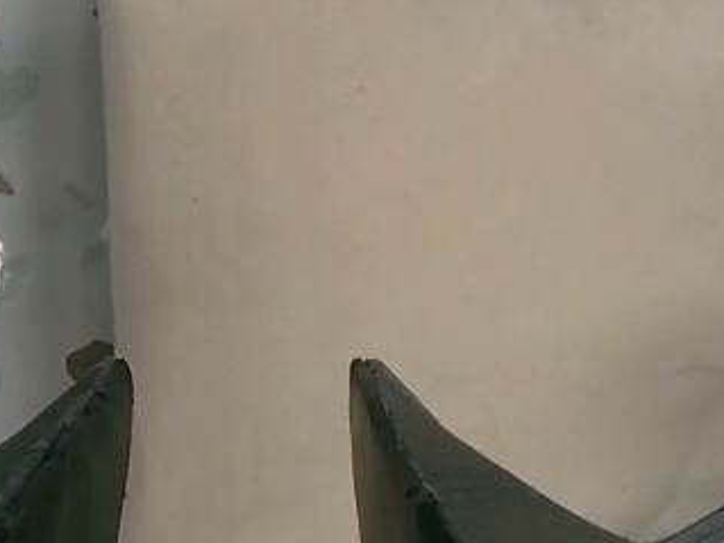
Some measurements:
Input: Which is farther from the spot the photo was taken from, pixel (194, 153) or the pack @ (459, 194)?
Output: the pack @ (459, 194)
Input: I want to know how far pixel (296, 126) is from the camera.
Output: around 21.9 centimetres
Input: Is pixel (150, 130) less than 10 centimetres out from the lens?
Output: no
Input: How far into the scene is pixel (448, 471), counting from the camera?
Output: around 9.7 centimetres
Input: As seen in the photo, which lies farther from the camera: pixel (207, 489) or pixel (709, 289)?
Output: pixel (709, 289)
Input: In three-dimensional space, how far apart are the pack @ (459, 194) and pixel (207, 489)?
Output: around 10.5 centimetres
